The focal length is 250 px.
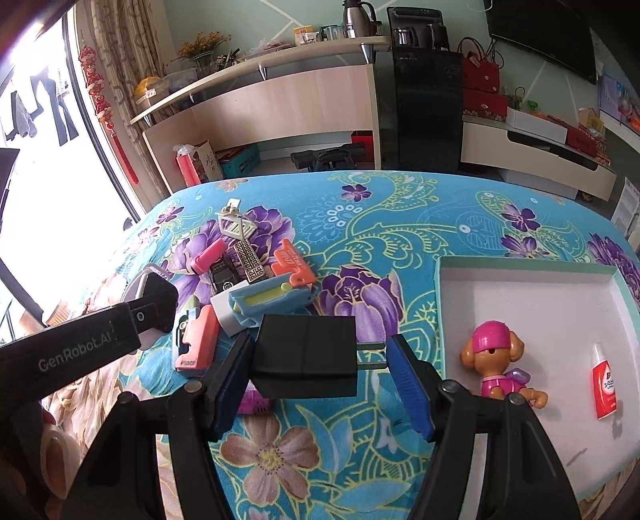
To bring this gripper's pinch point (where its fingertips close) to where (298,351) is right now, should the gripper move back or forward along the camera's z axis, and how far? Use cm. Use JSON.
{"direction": "back", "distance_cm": 1.8}

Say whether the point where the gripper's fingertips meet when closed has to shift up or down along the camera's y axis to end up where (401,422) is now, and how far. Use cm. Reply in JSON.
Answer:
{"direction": "down", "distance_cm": 6.8}

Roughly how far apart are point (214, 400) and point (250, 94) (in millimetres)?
1606

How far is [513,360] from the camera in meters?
0.124

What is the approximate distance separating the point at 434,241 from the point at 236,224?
263 mm

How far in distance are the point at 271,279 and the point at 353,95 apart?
1307mm

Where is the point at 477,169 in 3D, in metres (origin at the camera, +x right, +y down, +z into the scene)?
(0.968, -0.651, 1.171)

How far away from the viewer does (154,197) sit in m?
1.282

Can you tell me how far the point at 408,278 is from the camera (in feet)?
0.760

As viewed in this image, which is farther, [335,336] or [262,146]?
[262,146]

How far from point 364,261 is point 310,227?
0.297 ft

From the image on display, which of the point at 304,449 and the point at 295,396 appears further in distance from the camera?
the point at 304,449

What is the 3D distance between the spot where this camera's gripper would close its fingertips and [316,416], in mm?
74

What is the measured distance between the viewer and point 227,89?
1280mm

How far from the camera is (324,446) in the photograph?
0.468 feet

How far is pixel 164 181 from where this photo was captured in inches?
47.95

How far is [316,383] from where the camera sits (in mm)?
105

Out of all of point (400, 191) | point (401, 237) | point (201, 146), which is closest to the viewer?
point (401, 237)

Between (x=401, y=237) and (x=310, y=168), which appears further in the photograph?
(x=310, y=168)

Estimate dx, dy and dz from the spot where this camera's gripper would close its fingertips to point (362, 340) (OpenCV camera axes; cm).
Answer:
(3.5, 1.8, 6.9)

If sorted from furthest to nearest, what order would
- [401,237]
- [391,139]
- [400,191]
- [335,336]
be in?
[391,139] → [400,191] → [401,237] → [335,336]

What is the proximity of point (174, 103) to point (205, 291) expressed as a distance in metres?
1.742

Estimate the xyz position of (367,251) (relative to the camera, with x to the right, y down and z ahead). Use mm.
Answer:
(53, -26, 265)

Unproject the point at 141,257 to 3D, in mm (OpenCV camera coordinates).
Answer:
(-306, -30, 341)

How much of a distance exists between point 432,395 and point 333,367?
4.7 cm

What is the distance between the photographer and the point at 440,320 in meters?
0.163

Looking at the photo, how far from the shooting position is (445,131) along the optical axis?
934 millimetres
